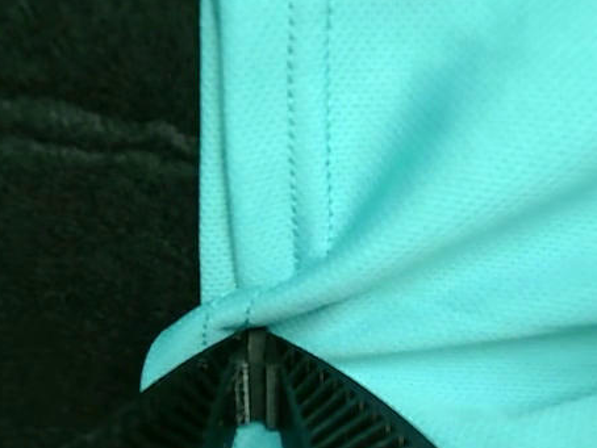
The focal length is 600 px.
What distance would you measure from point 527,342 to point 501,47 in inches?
2.58

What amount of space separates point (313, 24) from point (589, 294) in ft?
0.27

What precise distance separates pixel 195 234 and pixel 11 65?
2.07 inches

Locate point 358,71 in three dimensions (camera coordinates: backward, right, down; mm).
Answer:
(-121, 12, -30)

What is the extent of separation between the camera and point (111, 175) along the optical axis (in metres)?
0.14

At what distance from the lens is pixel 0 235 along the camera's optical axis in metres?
0.14

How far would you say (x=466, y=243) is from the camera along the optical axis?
0.12m

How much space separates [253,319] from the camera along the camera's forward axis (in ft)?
0.41

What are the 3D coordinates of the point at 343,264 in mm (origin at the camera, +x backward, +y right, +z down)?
(-119, 9, 8)

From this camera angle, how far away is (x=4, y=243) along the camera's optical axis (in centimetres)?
13.9

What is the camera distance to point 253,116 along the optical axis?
0.12 m

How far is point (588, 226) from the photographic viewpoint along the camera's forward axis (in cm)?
12.7

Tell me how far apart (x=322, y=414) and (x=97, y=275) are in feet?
0.22

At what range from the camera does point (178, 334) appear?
135 millimetres

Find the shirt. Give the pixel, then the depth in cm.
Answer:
[475, 205], 11.8 cm
